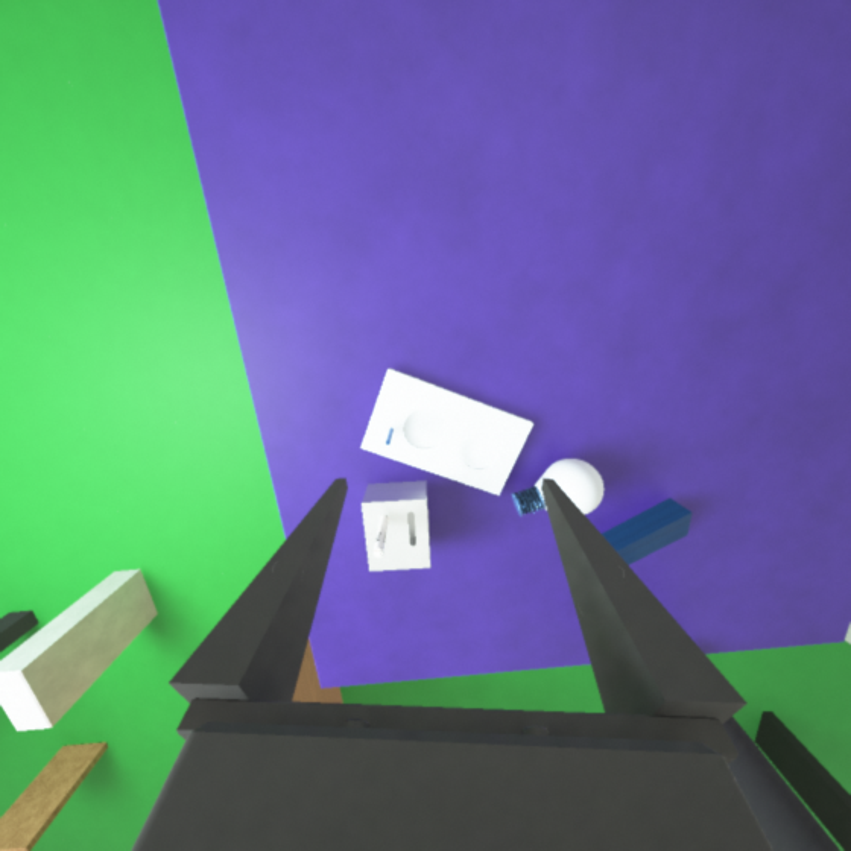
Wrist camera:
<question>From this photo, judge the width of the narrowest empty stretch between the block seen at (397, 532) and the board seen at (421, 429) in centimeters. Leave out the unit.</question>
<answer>1.5</answer>
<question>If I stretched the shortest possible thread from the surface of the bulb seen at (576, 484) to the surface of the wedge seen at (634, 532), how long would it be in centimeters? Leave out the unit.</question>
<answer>6.5</answer>
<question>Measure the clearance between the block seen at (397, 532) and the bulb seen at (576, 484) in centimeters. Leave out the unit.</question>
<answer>8.8</answer>
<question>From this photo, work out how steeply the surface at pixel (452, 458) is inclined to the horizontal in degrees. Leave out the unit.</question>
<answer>0</answer>
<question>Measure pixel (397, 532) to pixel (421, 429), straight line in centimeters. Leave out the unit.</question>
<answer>10.7</answer>
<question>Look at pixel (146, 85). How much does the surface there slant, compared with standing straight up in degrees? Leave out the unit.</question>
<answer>90</answer>
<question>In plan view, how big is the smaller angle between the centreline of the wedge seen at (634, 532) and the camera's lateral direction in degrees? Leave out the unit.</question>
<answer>32</answer>
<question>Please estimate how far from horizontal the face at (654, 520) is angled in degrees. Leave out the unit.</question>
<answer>89</answer>
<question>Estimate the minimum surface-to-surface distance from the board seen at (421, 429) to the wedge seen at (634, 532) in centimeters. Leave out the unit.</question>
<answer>12.3</answer>
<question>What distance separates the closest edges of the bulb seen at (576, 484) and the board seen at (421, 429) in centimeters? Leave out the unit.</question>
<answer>1.3</answer>
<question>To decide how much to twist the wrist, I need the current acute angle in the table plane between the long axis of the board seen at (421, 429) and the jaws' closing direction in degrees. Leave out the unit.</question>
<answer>22</answer>
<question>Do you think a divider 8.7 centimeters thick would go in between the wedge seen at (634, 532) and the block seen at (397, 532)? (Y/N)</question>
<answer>Y.</answer>
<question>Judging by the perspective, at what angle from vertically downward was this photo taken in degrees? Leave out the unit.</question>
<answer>16</answer>
